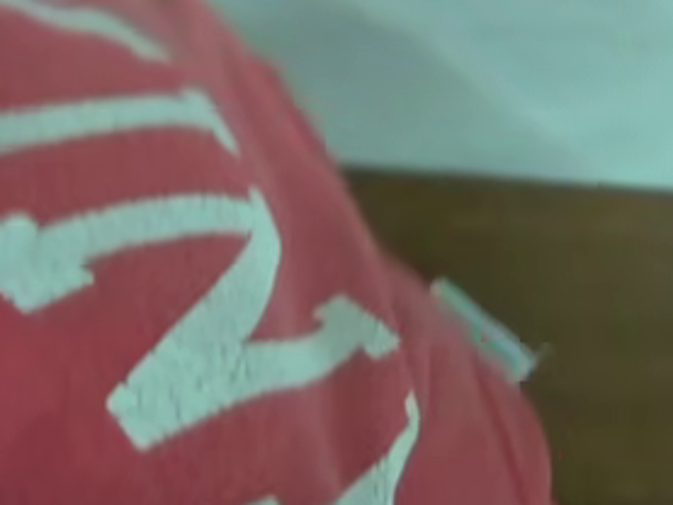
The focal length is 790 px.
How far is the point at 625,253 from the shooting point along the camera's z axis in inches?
14.81

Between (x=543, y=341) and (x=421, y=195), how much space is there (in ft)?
0.27

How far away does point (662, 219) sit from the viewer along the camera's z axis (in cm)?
39.2

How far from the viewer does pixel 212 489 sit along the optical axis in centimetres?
7.4

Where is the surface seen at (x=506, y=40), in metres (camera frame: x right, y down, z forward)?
(0.063, -0.079, 0.296)

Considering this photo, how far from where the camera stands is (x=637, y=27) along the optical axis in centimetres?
29.8

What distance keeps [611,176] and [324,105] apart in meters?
0.16

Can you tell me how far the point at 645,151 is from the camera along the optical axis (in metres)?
0.37

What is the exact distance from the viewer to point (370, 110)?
326mm

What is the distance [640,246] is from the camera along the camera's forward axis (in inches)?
14.98

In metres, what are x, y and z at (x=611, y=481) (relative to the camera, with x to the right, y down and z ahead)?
(0.107, 0.090, 0.318)

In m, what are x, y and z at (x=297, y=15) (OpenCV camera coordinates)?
(-0.014, -0.083, 0.274)

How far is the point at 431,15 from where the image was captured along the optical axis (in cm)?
28.1

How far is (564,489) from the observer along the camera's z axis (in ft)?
1.02

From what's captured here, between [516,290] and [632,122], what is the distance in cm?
8.9
